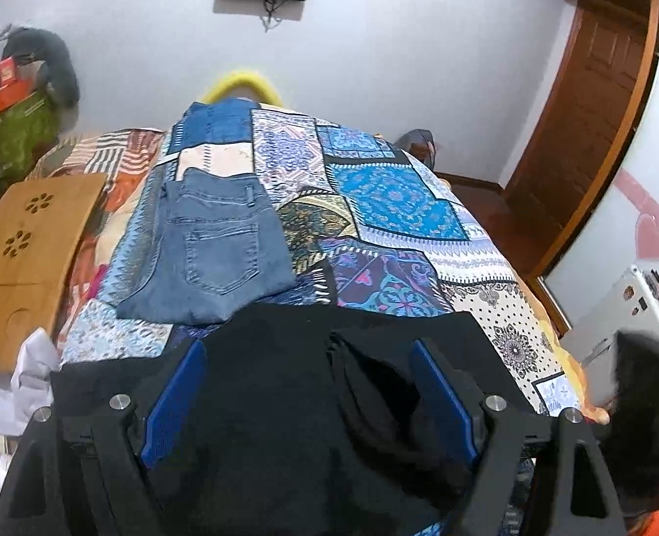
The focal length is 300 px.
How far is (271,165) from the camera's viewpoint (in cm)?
60.6

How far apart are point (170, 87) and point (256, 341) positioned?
1408 millimetres

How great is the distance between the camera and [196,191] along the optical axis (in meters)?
0.478

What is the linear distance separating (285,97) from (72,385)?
149.7 cm

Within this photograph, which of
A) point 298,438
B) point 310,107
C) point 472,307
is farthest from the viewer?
point 310,107

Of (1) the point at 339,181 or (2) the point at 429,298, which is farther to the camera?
(1) the point at 339,181

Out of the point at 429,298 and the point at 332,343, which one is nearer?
the point at 332,343

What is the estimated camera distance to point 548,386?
0.353 m

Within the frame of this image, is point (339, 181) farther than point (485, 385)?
Yes

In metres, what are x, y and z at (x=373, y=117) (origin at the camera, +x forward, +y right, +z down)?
(1.542, 0.262, -0.846)

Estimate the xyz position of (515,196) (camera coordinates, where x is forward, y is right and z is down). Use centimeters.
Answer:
(202.5, 149.4, -55.3)

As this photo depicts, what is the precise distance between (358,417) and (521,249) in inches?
76.68

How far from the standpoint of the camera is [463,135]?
69.88 inches

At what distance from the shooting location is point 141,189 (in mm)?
544

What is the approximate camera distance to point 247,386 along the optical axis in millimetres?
233

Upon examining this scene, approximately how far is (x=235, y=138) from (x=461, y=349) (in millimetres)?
602

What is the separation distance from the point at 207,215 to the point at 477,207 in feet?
6.274

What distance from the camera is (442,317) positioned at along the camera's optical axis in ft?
1.083

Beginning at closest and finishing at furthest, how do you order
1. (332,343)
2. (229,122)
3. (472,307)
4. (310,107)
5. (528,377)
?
(332,343) → (528,377) → (472,307) → (229,122) → (310,107)

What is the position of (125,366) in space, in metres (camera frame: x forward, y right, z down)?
(0.227, -0.192, 0.096)

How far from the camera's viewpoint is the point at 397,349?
273 mm

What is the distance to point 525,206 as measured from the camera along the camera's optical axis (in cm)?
193.4

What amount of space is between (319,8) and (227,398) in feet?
5.005
